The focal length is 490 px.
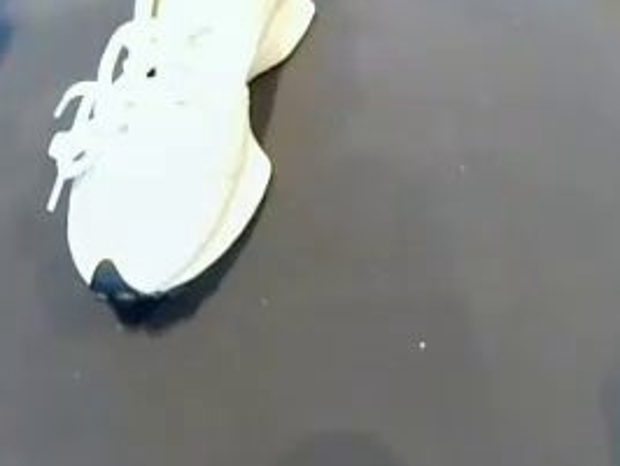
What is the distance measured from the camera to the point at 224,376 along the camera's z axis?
0.798 ft

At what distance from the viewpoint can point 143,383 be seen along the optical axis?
24.4 cm

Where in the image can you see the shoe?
(182, 92)

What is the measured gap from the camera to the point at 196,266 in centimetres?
24.5

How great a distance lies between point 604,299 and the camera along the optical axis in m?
0.25

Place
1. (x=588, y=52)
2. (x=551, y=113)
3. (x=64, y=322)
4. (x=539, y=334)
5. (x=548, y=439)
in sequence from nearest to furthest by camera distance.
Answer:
(x=548, y=439) → (x=539, y=334) → (x=64, y=322) → (x=551, y=113) → (x=588, y=52)

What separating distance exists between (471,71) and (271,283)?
21.7 centimetres

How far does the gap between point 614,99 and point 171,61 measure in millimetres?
318

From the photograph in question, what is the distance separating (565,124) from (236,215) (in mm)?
236

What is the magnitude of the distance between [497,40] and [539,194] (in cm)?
15.0

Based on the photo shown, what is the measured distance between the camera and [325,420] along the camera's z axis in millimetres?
229

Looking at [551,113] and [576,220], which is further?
[551,113]

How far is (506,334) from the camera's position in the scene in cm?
24.4

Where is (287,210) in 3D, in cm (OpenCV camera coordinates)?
(-1.3, -1.3, 28.8)

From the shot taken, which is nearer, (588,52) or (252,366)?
(252,366)

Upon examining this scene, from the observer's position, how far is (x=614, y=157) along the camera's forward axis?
0.980 feet

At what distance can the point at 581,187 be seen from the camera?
28.7 cm

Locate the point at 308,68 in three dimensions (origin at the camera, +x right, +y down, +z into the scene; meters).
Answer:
(-0.001, -0.121, 0.346)
